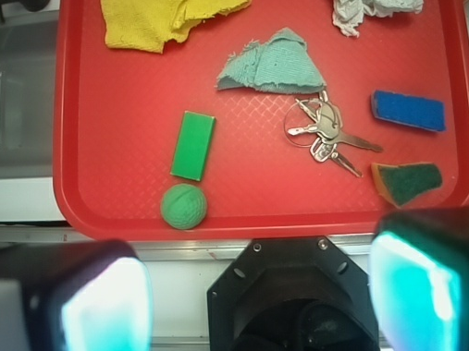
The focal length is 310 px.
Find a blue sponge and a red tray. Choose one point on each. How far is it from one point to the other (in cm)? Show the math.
Blue sponge: pixel (408, 110), depth ≈ 27.9 cm
Red tray: pixel (75, 109), depth ≈ 29.3 cm
Difference across the image ≈ 31.9 cm
Depth difference = 29.3 − 27.9 = 1.4 cm
Total distance = √(difference across the image² + depth difference²) = √(31.9² + 1.4²) = 31.9 cm
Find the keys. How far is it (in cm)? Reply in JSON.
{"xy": [327, 132], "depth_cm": 29.3}
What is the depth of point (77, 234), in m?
0.29
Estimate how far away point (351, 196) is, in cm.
29.1
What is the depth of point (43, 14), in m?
0.30
